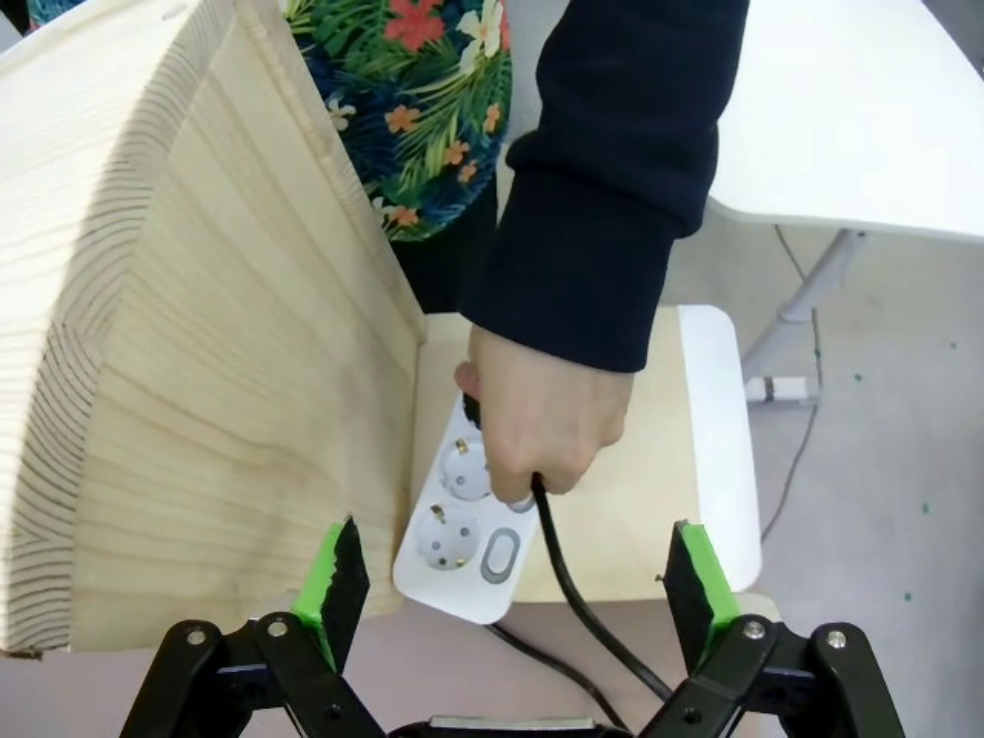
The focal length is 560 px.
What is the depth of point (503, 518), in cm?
30.5
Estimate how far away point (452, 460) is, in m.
0.327
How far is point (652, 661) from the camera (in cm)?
34.7
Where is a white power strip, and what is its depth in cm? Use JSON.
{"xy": [466, 545], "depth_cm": 30.0}
